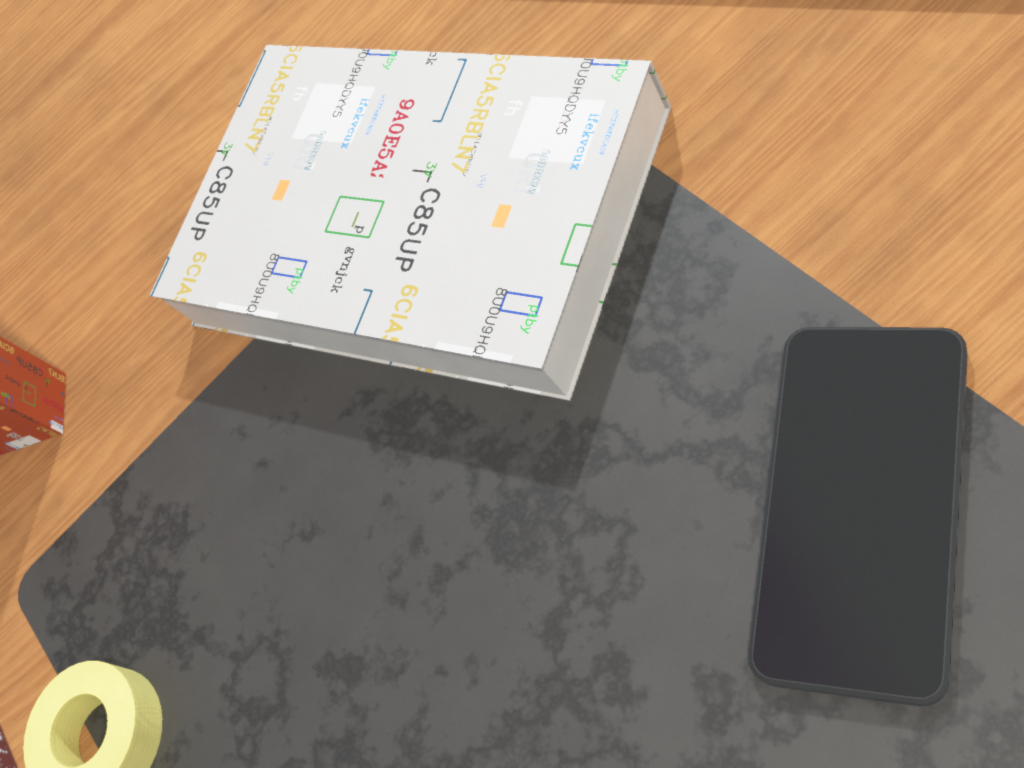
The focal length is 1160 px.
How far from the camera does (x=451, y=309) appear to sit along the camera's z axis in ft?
1.670

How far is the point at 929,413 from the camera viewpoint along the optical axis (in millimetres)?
438

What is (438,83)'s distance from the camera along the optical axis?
567 millimetres

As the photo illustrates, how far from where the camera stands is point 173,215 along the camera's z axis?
65.6cm

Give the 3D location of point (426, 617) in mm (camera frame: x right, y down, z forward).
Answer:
(-37, 100, 494)

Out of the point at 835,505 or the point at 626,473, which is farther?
the point at 626,473

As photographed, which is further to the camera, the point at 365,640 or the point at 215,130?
the point at 215,130

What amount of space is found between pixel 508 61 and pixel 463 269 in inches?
4.43

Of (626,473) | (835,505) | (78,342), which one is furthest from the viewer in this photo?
(78,342)

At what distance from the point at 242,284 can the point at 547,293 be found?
0.534 feet

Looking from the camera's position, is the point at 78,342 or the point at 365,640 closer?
the point at 365,640

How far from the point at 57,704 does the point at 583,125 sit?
0.355m

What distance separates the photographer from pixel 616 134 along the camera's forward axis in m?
0.512

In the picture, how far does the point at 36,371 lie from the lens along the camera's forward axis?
0.615 metres

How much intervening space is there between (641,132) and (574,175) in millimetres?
44

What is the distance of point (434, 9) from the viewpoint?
64.1 cm

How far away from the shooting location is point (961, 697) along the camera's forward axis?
0.403 m

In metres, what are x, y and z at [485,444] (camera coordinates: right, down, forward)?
(-0.012, 0.027, 0.517)

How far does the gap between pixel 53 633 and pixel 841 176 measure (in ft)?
1.413

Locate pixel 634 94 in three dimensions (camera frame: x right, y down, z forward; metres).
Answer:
(0.055, -0.129, 0.517)

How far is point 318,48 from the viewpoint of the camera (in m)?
0.610

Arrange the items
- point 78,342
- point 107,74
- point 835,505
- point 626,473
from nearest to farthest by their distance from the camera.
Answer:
point 835,505 → point 626,473 → point 78,342 → point 107,74

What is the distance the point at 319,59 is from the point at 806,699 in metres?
0.398
